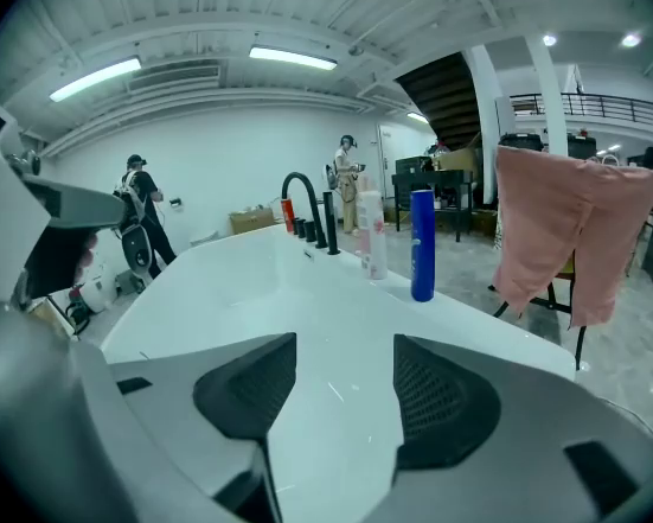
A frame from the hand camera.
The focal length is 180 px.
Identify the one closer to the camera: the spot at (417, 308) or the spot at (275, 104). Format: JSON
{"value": "spot at (417, 308)"}
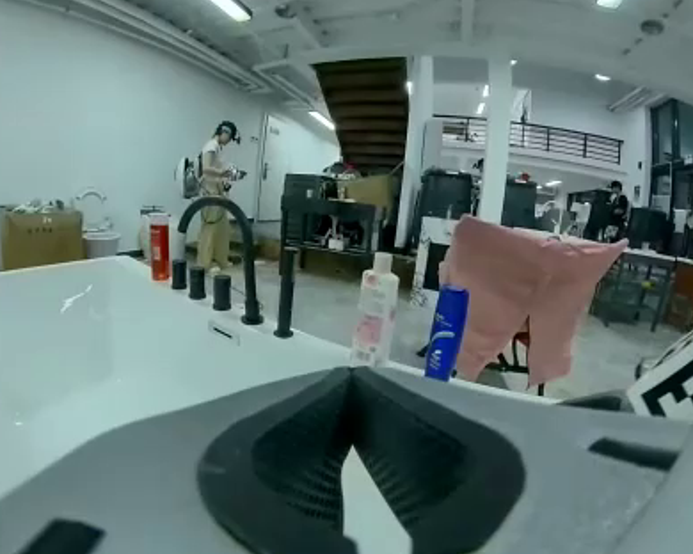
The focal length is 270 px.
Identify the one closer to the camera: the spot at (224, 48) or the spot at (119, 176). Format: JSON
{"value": "spot at (119, 176)"}
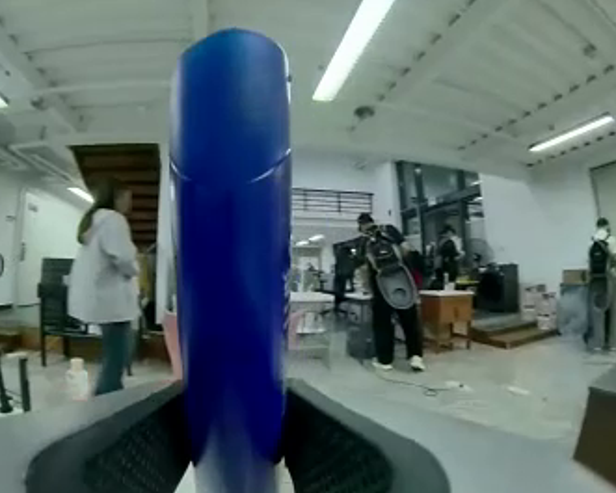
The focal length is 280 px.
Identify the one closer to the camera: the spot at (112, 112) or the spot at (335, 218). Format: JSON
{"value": "spot at (112, 112)"}
